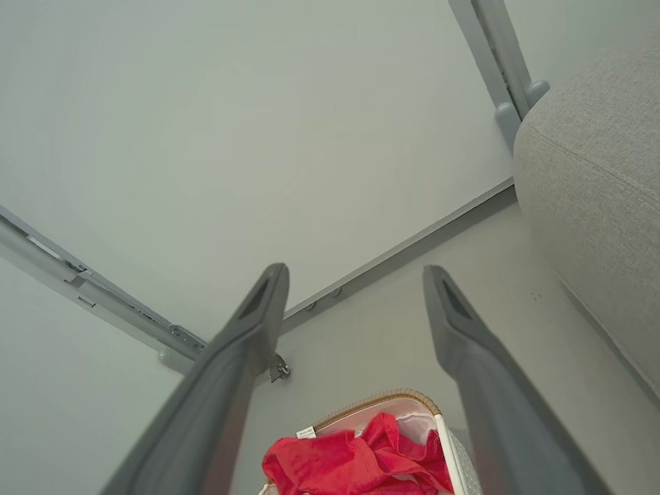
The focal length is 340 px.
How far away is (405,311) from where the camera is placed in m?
0.763

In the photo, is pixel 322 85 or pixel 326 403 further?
pixel 326 403

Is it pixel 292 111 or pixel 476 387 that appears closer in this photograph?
pixel 476 387

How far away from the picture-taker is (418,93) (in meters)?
0.633

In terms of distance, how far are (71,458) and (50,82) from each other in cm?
66.8

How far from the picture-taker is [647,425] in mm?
381

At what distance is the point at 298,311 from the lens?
1.041m

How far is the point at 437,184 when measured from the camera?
2.413 feet

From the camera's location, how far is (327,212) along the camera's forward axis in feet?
2.529

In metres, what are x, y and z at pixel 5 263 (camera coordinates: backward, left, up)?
(-0.667, 0.638, -0.032)

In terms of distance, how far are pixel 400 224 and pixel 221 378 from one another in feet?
2.455

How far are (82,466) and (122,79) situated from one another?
69.5cm

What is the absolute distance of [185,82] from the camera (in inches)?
24.24

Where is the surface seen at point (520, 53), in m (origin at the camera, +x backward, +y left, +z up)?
(-0.595, -0.348, 0.355)

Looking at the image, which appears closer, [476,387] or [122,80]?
[476,387]

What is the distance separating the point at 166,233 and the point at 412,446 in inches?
26.41

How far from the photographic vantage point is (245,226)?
0.789 m

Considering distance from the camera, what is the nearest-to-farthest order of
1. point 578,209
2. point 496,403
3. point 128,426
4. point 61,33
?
point 496,403
point 578,209
point 61,33
point 128,426

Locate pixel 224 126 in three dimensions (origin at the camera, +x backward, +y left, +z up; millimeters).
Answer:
(-663, 205, 236)

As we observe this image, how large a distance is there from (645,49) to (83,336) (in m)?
0.996

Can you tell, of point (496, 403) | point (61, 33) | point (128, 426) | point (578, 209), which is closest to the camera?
point (496, 403)

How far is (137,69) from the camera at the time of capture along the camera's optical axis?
1.966ft

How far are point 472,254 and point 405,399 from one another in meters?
0.405
